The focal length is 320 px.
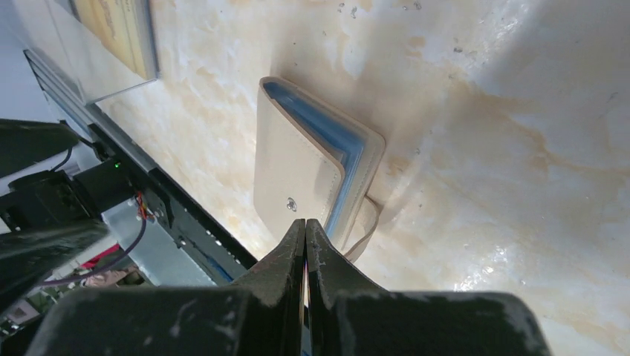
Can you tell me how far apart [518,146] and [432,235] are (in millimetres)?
65

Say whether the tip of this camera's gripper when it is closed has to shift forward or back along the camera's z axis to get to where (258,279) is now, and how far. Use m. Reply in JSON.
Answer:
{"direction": "back", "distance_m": 0.070}

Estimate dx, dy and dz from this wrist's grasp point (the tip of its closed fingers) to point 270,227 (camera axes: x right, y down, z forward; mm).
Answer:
(-27, 12, 76)

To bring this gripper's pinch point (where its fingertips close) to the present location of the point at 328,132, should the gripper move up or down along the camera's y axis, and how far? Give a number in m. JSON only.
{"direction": "up", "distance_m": 0.045}

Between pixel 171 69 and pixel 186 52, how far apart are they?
0.112 feet

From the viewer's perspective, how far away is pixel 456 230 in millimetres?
157

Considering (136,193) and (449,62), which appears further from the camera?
(136,193)

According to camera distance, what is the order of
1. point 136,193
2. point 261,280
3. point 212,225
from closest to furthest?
1. point 261,280
2. point 212,225
3. point 136,193

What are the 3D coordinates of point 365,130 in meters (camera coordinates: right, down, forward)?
(0.025, -0.025, 0.161)

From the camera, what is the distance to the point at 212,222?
38.4cm

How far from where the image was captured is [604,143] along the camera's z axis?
103 mm

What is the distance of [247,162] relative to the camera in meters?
0.253

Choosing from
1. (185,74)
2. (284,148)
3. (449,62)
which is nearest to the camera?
(449,62)

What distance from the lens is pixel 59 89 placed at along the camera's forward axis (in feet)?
1.730

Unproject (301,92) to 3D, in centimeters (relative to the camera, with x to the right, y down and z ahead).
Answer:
(-0.8, -4.8, 17.5)

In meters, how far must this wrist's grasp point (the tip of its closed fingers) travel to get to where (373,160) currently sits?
0.048

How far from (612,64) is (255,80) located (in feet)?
0.542

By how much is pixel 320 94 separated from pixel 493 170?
9.1cm

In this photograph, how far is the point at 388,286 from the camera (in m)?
0.214

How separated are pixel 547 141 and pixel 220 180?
25.6 centimetres

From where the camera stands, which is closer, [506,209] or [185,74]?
[506,209]

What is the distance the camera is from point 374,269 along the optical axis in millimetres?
216

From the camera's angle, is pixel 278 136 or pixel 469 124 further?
pixel 278 136

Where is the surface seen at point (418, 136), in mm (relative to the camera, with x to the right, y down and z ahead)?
(47, -20, 145)

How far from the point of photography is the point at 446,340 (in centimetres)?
3.0

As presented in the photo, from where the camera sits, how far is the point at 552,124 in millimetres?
110

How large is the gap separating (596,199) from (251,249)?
286mm
